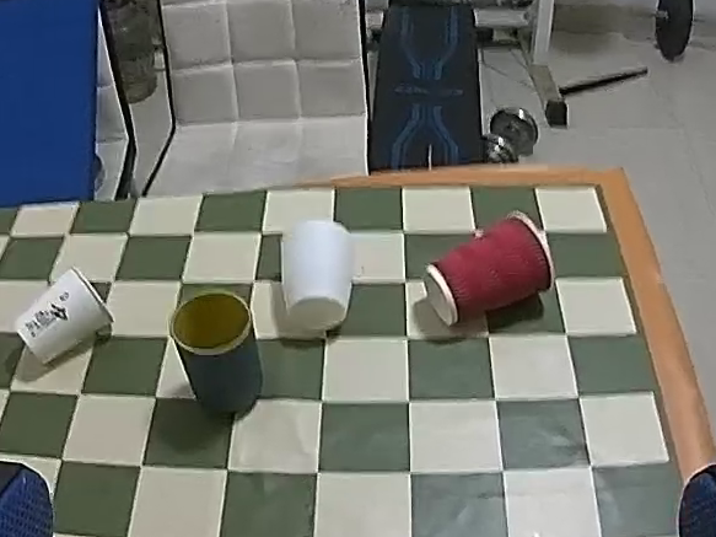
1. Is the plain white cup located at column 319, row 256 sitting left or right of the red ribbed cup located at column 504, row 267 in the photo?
Left.
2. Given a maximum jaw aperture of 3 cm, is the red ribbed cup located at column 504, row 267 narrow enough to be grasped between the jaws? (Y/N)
N.
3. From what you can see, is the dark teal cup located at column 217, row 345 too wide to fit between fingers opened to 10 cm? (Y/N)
N.
